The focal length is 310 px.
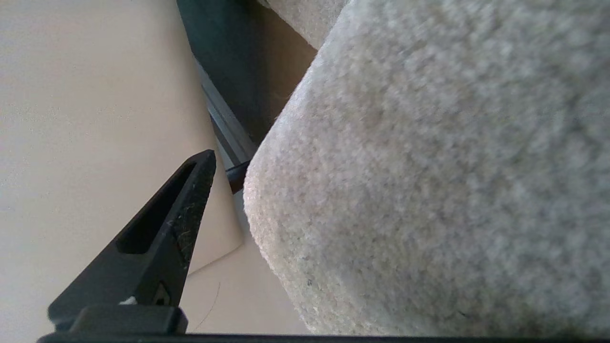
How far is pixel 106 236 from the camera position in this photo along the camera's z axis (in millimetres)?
402

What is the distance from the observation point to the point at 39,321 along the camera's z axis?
1.443 feet

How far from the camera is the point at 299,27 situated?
15.37 inches

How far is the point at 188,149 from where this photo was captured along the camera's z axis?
38.7 centimetres
